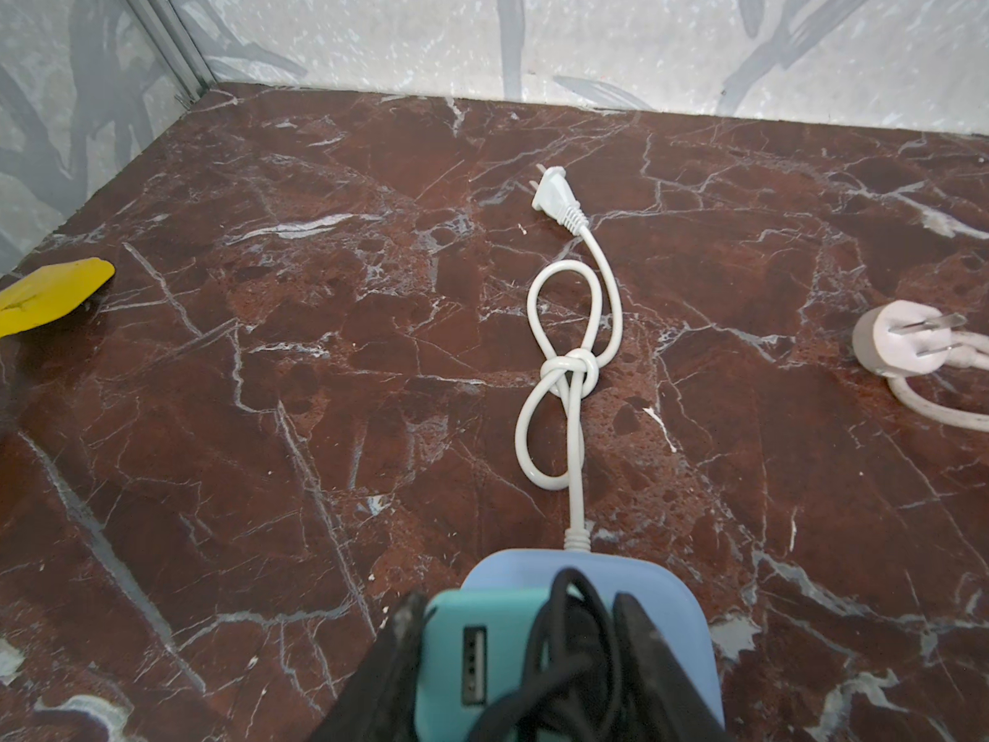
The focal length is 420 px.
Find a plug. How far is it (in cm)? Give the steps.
Location: (902, 338)
Edge pixels: (899, 376), (913, 302)
Apparent size = sqrt((913 - 899)**2 + (376 - 302)**2) = 75 px
Real size ~ 3.5 cm
Depth = focal length * real size / apparent size = 420 * 3.5 / 75 = 19.6 cm
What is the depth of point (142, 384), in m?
0.268
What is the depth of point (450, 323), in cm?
27.1
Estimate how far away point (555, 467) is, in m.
0.218
